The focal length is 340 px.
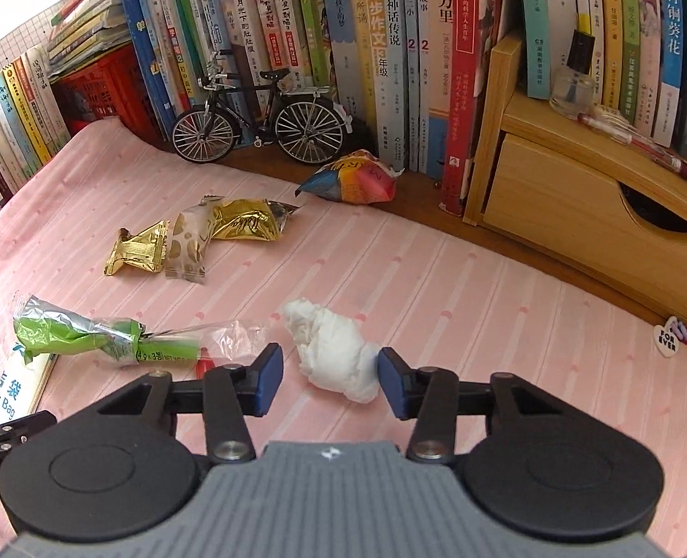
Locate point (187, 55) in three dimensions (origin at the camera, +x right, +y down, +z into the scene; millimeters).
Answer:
(-158, -227, 267)

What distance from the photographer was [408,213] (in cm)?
25.6

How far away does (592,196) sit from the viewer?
0.17 metres

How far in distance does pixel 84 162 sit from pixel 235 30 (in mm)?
253

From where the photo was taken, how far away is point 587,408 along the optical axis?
15.1 centimetres

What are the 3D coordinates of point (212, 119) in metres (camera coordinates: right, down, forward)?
(-0.125, -0.153, 0.286)

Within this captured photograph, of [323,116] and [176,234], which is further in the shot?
[323,116]

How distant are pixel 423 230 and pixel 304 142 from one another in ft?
0.45

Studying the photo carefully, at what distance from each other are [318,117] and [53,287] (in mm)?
296

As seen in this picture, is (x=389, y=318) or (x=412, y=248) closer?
(x=389, y=318)

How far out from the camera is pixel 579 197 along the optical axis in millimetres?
172

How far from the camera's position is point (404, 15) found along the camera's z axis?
0.18m

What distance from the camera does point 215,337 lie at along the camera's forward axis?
0.629 feet

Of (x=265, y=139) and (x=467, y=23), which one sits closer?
(x=467, y=23)

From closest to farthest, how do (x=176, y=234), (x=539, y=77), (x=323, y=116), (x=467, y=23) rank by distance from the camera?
(x=467, y=23)
(x=539, y=77)
(x=176, y=234)
(x=323, y=116)

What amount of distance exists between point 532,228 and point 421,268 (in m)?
0.09

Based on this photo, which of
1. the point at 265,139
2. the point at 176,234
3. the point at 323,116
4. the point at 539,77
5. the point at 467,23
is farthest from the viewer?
the point at 265,139

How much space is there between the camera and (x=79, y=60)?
10.51 inches

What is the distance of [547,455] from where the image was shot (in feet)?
0.16

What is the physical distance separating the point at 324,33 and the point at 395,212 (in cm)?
16.2

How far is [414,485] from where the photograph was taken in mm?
48

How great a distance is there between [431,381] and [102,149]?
439 mm

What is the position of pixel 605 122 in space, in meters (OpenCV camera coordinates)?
(0.171, -0.099, 0.155)
